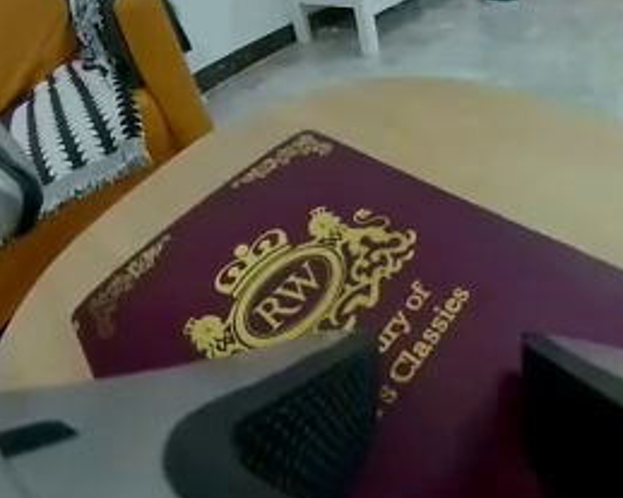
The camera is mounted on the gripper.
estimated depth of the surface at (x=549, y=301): 0.10 metres
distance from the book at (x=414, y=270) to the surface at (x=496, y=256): 0.03 metres
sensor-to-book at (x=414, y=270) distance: 0.13 metres
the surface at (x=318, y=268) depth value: 0.14 metres
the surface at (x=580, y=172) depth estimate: 0.18 metres
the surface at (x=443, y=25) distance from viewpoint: 1.36 metres
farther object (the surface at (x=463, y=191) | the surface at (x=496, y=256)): The surface at (x=463, y=191)
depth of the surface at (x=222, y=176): 0.29 metres
